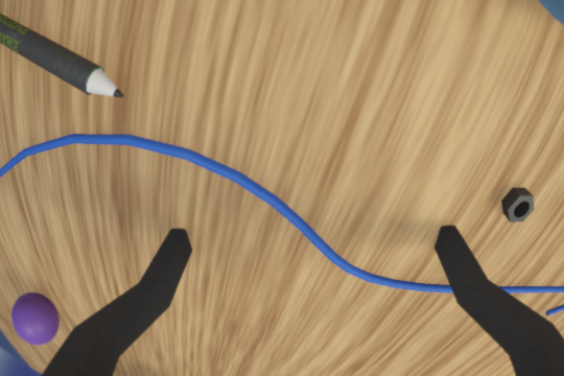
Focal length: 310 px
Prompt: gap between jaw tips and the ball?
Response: 19.9 cm

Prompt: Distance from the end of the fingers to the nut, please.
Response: 8.9 cm

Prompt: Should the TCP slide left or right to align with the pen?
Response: left

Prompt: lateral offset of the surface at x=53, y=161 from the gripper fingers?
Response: 11.7 cm left

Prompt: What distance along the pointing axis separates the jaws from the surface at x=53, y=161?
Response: 0.6 cm

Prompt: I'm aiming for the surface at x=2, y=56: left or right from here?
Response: left

